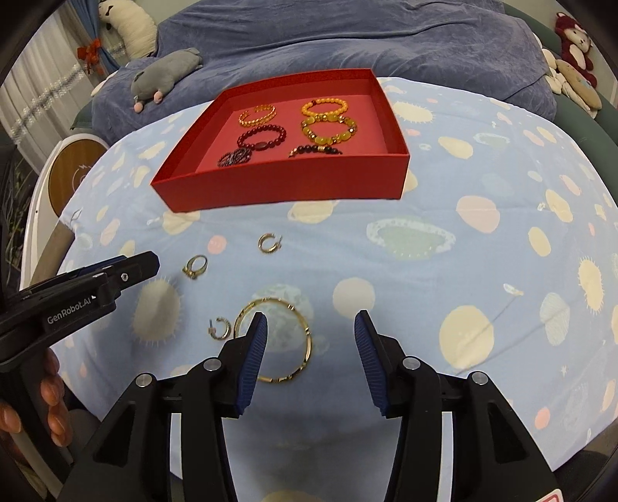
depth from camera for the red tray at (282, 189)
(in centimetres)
The red tray at (282, 189) sits about 19.9 centimetres away.
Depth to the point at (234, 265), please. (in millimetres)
191 millimetres, roughly.
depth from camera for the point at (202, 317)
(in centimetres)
I'd say 17.3 centimetres.
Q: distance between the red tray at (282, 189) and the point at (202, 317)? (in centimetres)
It's about 12.6 centimetres.
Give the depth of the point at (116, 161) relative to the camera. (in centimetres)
It's about 38.1 centimetres away.
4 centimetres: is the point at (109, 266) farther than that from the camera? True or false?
true
